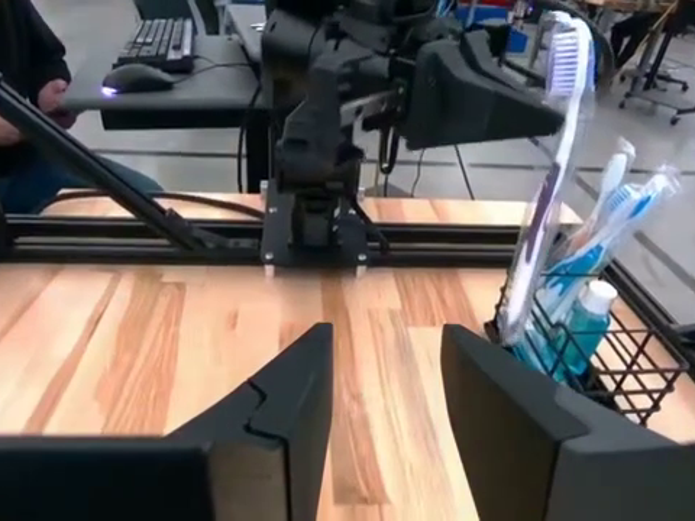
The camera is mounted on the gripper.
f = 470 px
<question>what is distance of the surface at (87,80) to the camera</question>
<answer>33.6 in</answer>
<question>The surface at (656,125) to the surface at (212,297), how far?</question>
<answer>179.6 in</answer>
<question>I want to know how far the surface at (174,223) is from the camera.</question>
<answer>20.5 in</answer>
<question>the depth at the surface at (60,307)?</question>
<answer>18.5 in</answer>
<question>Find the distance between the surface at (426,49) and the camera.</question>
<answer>9.6 in</answer>
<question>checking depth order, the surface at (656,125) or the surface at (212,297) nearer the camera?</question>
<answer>the surface at (212,297)</answer>
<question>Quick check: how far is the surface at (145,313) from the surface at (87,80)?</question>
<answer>23.8 in</answer>
